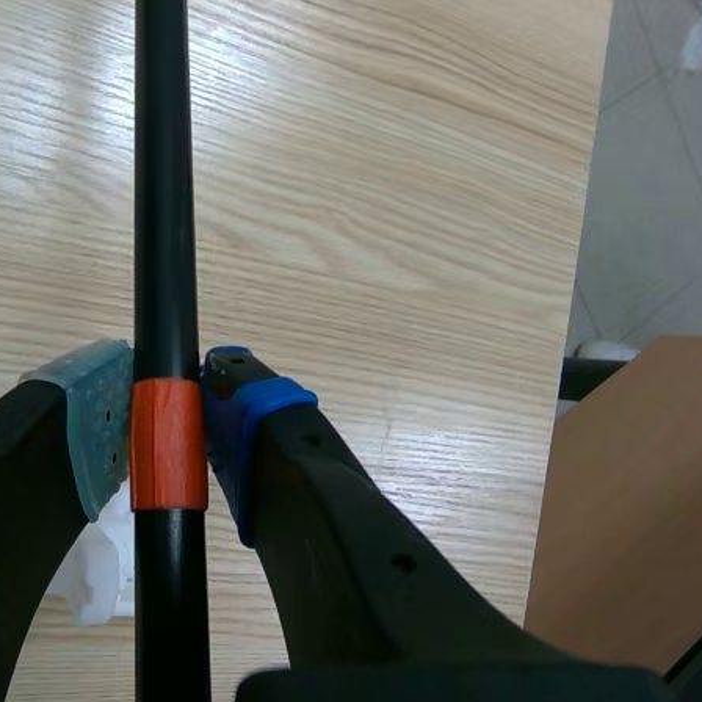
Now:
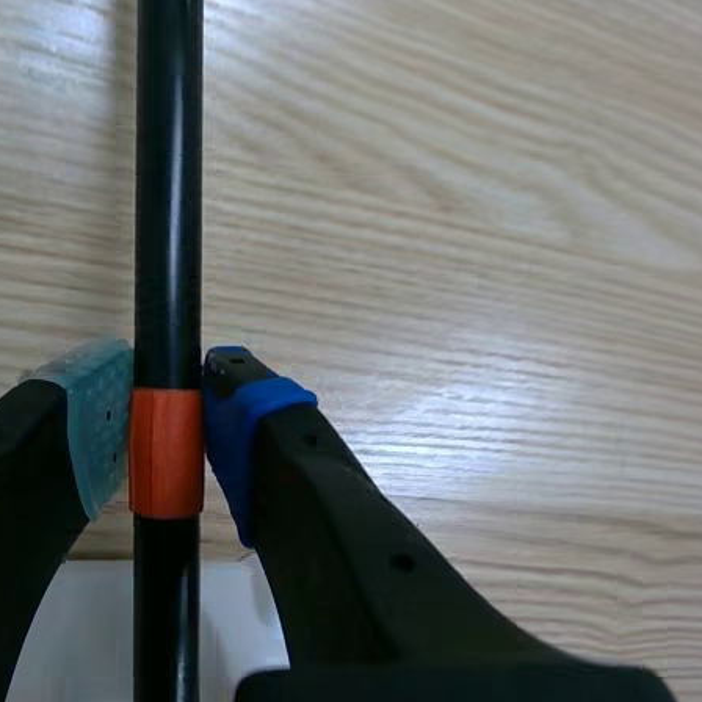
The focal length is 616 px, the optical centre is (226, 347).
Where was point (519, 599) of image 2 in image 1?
hidden
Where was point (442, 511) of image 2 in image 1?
hidden
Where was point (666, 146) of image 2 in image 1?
[392, 208]
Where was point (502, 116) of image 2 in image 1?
[270, 189]
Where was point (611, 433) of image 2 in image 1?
[378, 403]
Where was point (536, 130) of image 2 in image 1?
[296, 197]
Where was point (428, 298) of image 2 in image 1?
[227, 304]
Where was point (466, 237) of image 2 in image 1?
[251, 265]
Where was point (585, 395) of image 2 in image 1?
[353, 375]
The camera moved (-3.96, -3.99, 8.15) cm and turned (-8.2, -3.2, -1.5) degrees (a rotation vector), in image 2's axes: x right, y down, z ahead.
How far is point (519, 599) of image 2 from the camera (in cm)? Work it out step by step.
Same point in image 1: hidden, so can't triangulate
Depth ~ 19.4 cm
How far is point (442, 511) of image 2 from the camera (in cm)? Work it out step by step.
Same point in image 1: hidden, so can't triangulate
Depth ~ 18.0 cm
